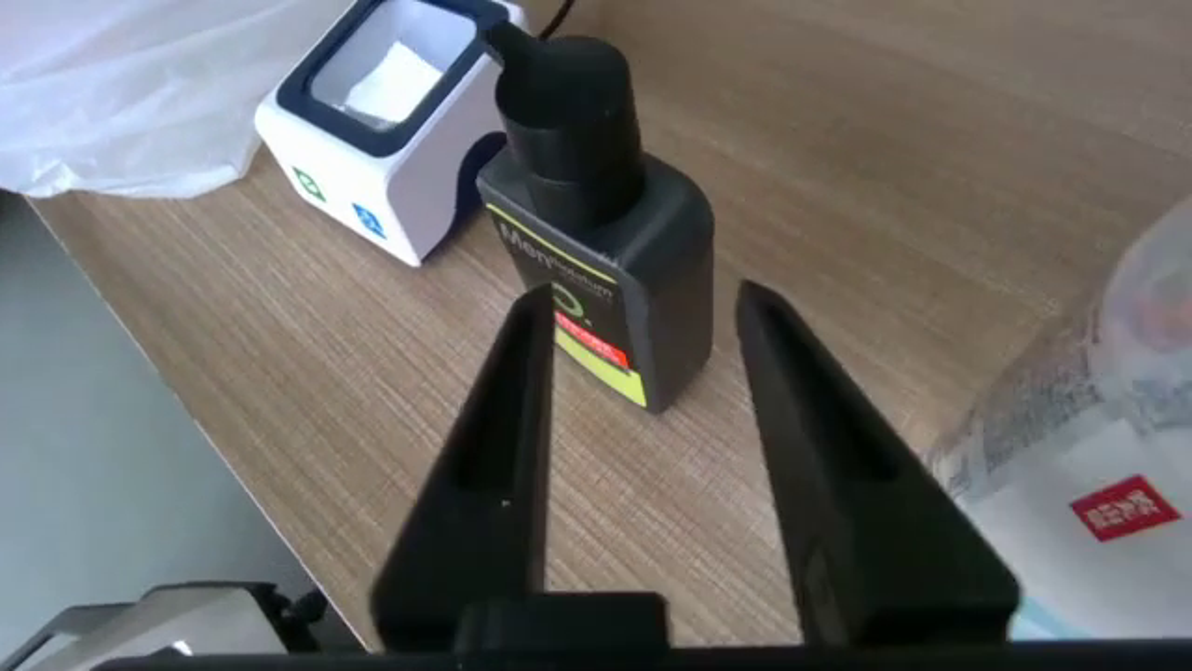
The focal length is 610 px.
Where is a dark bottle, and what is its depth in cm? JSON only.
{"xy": [602, 215], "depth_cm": 15.5}
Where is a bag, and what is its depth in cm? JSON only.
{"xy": [138, 77], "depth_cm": 29.0}
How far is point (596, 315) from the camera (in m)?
0.184
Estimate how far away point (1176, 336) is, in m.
0.068
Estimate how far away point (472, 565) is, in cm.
7.2
